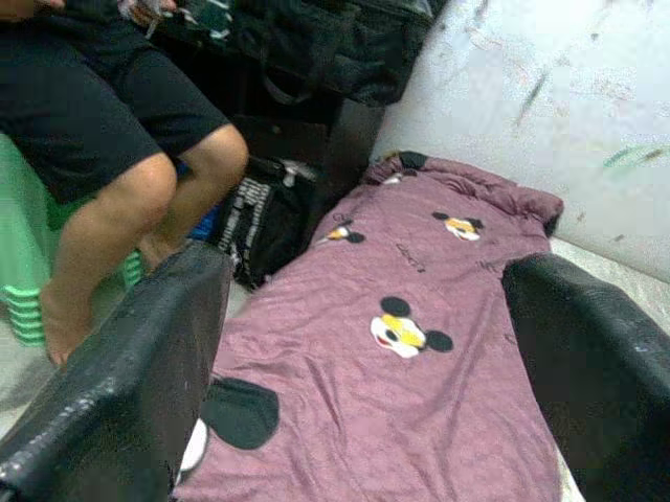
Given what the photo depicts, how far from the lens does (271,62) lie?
0.998 meters

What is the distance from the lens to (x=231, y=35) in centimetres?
103.6

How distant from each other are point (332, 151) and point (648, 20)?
0.819 meters

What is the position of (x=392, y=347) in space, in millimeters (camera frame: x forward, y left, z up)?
(635, -83, -148)

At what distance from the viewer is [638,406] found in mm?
60

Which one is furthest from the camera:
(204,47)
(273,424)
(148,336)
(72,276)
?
(204,47)

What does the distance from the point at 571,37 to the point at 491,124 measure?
0.923 ft

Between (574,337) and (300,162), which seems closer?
(574,337)

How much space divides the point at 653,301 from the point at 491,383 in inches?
28.95

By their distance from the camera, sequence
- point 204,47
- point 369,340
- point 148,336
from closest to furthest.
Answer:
point 148,336 < point 369,340 < point 204,47

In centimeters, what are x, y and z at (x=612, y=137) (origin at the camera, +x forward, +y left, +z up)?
(114.7, -74.5, 29.9)

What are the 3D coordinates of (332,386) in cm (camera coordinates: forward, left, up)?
(54.1, 0.5, -17.5)

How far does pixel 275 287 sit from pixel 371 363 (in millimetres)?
209

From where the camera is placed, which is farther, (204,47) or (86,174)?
(204,47)

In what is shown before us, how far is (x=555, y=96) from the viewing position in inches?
45.79

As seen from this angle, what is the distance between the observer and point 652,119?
43.34 inches

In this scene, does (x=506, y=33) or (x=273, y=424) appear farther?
(x=506, y=33)

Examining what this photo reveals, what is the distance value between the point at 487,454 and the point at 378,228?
1.766 ft

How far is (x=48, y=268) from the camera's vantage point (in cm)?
89.7

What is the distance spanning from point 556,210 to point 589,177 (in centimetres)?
16.2

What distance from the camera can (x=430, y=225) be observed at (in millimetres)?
1021

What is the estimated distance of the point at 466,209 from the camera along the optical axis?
3.780 feet

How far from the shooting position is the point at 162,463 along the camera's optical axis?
0.069 metres
